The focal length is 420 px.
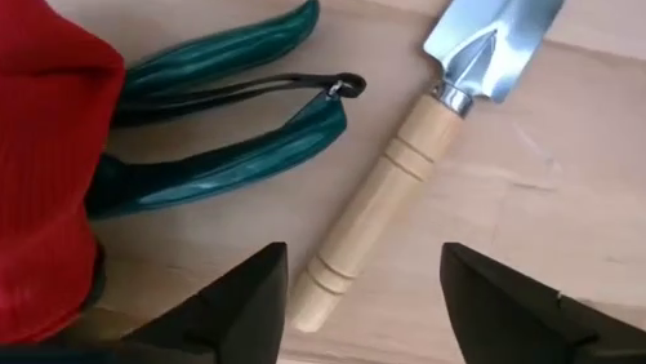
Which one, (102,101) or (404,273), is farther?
(404,273)

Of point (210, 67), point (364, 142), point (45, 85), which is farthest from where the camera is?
point (364, 142)

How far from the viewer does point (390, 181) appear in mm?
140

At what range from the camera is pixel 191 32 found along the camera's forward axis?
140 mm

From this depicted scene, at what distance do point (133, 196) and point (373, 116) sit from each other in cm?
8.3

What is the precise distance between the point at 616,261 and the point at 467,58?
10.4 centimetres

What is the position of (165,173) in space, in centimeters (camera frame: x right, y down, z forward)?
(-4.9, -0.3, 13.0)

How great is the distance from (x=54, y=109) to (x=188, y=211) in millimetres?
74

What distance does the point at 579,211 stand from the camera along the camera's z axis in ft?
0.52

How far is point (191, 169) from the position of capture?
12.9 cm

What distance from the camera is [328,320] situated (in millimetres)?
167

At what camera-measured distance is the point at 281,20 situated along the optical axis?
12.5 centimetres

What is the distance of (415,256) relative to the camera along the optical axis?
161mm

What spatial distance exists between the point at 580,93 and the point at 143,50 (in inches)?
5.99

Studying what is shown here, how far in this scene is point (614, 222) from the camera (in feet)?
0.52

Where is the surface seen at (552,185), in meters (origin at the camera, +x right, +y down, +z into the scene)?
(0.086, 0.001, 0.155)

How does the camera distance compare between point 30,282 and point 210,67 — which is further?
point 210,67

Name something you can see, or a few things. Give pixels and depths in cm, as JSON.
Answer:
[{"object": "pruners", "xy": [236, 164], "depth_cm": 12.7}, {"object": "trowel", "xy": [422, 137], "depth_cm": 13.6}]
